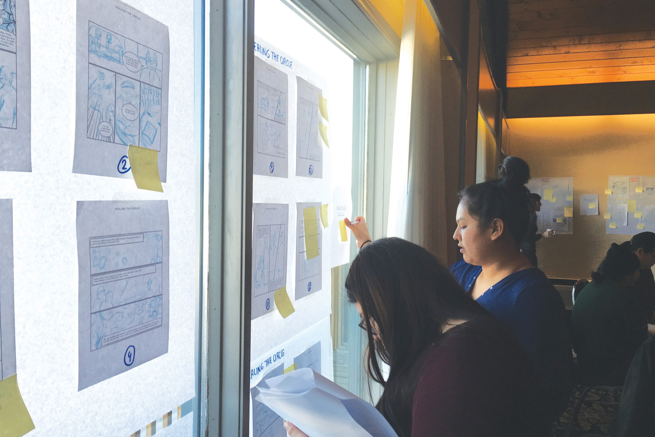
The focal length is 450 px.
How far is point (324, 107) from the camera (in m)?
1.47
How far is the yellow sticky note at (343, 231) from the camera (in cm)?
173.7
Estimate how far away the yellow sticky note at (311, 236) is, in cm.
140.6
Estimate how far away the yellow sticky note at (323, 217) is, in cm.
152.5
